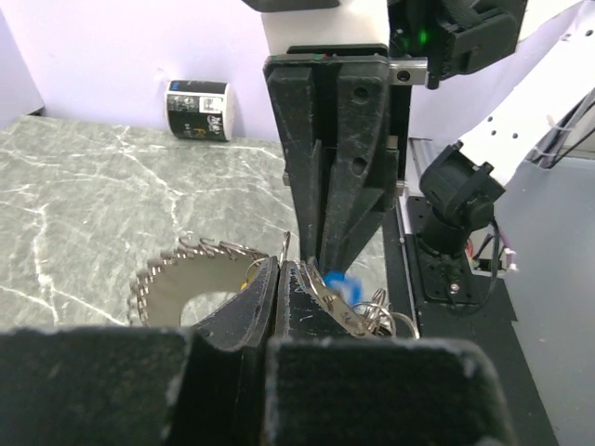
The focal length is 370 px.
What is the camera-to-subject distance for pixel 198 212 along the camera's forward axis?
0.553 m

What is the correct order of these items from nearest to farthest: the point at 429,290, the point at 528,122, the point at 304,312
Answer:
the point at 304,312 → the point at 528,122 → the point at 429,290

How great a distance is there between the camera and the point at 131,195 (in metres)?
0.569

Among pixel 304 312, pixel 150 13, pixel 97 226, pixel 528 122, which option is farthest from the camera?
pixel 150 13

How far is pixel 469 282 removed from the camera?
0.476m

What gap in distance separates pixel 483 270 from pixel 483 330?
0.099m

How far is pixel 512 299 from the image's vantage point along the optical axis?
467mm

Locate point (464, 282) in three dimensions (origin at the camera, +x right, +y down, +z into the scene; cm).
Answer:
(22.0, 7.5, 47.4)

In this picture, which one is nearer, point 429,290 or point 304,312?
point 304,312

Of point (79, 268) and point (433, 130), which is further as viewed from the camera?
point (433, 130)

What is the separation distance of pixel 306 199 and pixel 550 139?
683mm

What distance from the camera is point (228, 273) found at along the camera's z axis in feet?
0.539

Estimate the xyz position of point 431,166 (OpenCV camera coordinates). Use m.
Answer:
(0.167, -0.072, 0.446)

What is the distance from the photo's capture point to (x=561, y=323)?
0.446m

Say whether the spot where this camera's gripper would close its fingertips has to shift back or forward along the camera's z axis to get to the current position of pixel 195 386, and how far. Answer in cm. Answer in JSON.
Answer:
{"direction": "back", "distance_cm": 11.0}

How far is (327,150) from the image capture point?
193 millimetres

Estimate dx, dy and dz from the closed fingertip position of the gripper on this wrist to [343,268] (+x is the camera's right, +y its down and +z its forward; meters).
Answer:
(0.030, 0.004, 0.039)

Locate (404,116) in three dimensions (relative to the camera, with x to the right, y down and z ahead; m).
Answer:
(0.054, -0.054, 0.182)

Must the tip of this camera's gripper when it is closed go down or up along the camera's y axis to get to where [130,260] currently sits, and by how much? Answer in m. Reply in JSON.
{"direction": "down", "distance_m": 0.029}

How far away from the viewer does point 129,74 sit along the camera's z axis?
68.9 centimetres

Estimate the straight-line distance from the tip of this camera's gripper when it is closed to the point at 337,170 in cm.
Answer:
5.8

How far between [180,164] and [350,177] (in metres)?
0.519

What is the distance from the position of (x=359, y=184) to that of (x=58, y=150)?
661 millimetres

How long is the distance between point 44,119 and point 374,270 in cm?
69.5

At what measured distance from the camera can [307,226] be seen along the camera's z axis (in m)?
0.187

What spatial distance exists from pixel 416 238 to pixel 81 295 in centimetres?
44.9

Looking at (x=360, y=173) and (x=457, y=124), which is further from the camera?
(x=457, y=124)
